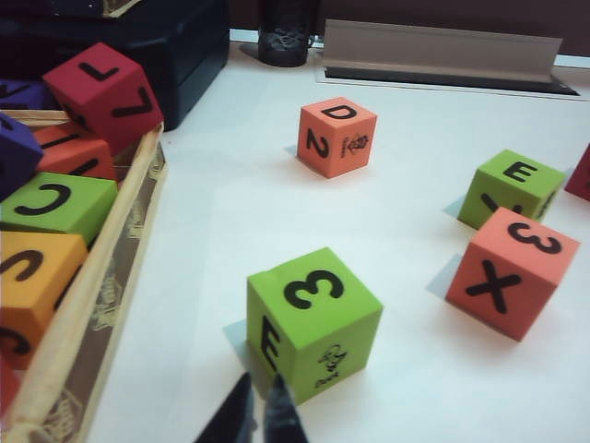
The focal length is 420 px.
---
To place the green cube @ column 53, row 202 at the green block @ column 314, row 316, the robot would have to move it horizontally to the right in the image.
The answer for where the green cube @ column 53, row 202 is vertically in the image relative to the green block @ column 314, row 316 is up.
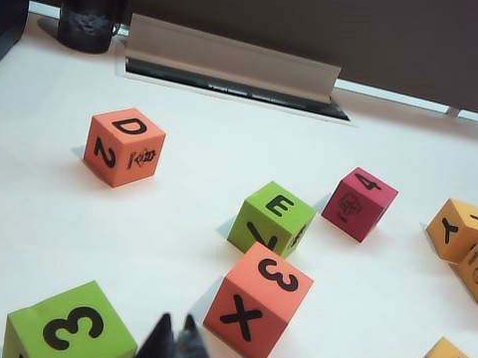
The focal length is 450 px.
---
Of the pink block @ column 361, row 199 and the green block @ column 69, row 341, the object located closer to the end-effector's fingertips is the green block.
